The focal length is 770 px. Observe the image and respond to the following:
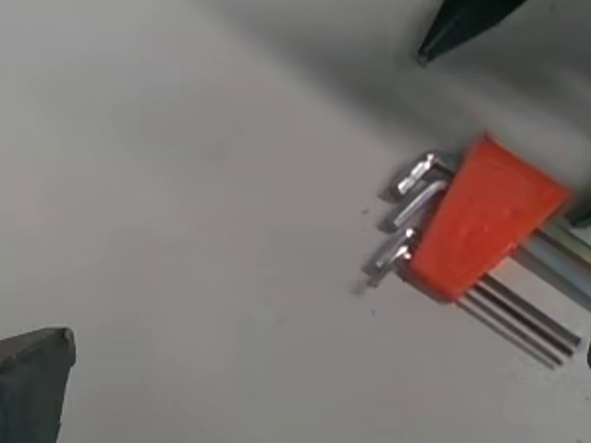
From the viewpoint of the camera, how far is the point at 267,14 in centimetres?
24.0

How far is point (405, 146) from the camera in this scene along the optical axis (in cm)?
21.5

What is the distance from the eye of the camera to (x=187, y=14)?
236 mm

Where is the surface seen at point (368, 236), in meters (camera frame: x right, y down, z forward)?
(0.018, 0.004, 0.195)

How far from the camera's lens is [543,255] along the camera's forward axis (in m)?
0.197

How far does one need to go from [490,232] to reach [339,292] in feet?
0.143

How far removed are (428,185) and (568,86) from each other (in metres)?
0.065

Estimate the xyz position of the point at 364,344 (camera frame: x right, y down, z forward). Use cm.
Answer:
(1.6, 2.9, 17.5)

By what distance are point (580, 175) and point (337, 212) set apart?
7.2cm

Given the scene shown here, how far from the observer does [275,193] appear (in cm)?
19.9

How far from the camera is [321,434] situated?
0.521ft

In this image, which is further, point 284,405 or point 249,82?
point 249,82

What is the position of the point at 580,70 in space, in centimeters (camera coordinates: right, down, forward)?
(8.8, -4.6, 24.4)

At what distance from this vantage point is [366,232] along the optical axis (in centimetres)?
19.5

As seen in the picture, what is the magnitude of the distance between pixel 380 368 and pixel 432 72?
102mm

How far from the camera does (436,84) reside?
232mm

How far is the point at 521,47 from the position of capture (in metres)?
0.246

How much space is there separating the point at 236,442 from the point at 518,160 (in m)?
0.109

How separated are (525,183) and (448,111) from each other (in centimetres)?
3.4
